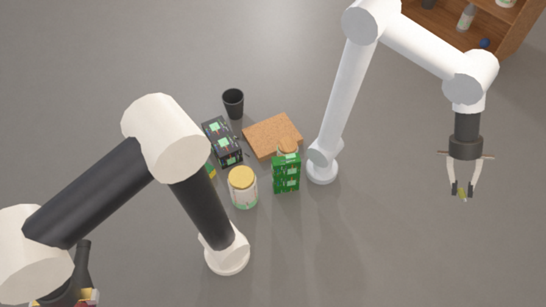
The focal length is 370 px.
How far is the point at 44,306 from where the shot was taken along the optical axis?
0.663 meters

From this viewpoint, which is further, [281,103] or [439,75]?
[281,103]

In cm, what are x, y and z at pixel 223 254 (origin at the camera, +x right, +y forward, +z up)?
(-13.1, 99.2, -27.0)

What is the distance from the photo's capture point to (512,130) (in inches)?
54.49

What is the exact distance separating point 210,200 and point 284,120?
2.233 feet

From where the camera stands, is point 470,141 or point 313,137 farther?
point 313,137

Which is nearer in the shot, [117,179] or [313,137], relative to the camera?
[117,179]

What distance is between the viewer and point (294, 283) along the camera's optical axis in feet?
3.554

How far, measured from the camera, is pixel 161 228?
3.894 feet

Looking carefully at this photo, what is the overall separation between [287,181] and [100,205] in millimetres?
703

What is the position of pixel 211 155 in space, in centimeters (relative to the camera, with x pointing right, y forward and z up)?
(-22.3, 134.4, -0.5)

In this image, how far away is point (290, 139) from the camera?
1250 millimetres

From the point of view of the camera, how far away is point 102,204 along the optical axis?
22.23 inches

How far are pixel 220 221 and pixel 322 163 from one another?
43.0 cm

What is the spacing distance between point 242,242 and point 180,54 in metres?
0.991

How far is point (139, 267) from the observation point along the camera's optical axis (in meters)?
1.118

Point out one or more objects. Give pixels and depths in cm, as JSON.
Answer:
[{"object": "box", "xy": [222, 142], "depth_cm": 128.0}, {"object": "cup", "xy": [233, 98], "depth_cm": 142.2}, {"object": "jar", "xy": [243, 187], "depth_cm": 110.3}]

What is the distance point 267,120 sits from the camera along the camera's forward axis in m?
1.389
